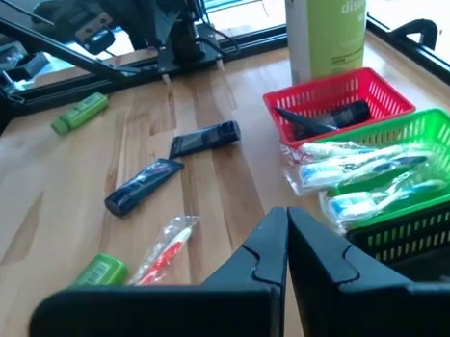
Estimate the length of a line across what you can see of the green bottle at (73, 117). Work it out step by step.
Real span ~ 9.9 cm
Opposite edges: (55, 130), (105, 96)
Span in pixels = sqrt((105 - 55)**2 + (130 - 96)**2) = 60 px
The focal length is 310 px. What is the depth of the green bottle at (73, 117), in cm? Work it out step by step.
Distance = focal length * real span / span in pixels = 310 * 9.9 / 60 = 51.1 cm
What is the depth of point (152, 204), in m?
0.376
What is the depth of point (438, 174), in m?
0.320
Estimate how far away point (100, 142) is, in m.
0.487
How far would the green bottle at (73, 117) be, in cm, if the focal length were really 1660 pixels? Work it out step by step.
Distance = focal length * real span / span in pixels = 1660 * 9.9 / 60 = 273.9 cm
